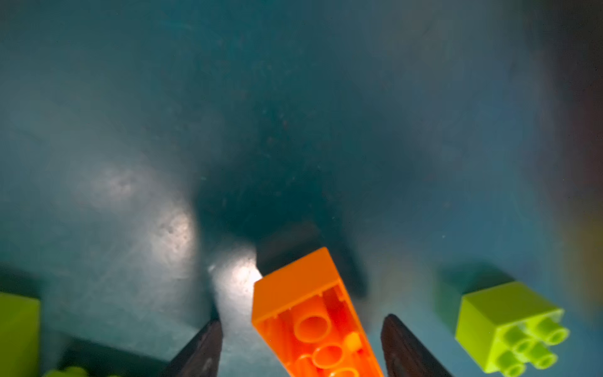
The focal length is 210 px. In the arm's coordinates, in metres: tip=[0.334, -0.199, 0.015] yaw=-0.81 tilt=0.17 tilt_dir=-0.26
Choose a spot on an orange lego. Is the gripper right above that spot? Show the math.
Orange lego: at (304, 317)
Going straight down, the gripper lands at: (296, 324)
Gap right in the picture ≈ 0.000 m
Gap up in the picture ≈ 0.022 m
Picture right, in the arm's axes = (cos(yaw), sin(yaw)) = (cos(-0.81), sin(-0.81)) = (0.689, -0.724)
Picture up, in the arm's axes = (-sin(yaw), cos(yaw)) = (0.724, 0.689)
Move = gap right * picture right + gap up * picture up = 0.000 * (0.689, -0.724) + 0.022 * (0.724, 0.689) = (0.016, 0.015) m
Target = tip + move = (0.334, -0.199) + (0.016, 0.015) = (0.350, -0.184) m
Length of the move = sqrt(0.016^2 + 0.015^2) = 0.022 m
Lined up (within 0.02 m)? 0.022 >= 0.02, so no
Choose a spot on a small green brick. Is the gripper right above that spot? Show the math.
Small green brick: at (507, 326)
Going straight down, the gripper lands at: (296, 324)
Gap right in the picture ≈ 0.092 m
Gap up in the picture ≈ -0.001 m
Picture right, in the arm's axes = (cos(yaw), sin(yaw)) = (cos(-0.81), sin(-0.81)) = (0.689, -0.724)
Picture up, in the arm's axes = (-sin(yaw), cos(yaw)) = (0.724, 0.689)
Move = gap right * picture right + gap up * picture up = 0.092 * (0.689, -0.724) + (-0.001) * (0.724, 0.689) = (0.063, -0.067) m
Target = tip + move = (0.334, -0.199) + (0.063, -0.067) = (0.397, -0.266) m
Length of the move = sqrt(0.063^2 + (-0.067)^2) = 0.092 m
Lined up (within 0.02 m)? 0.092 >= 0.02, so no
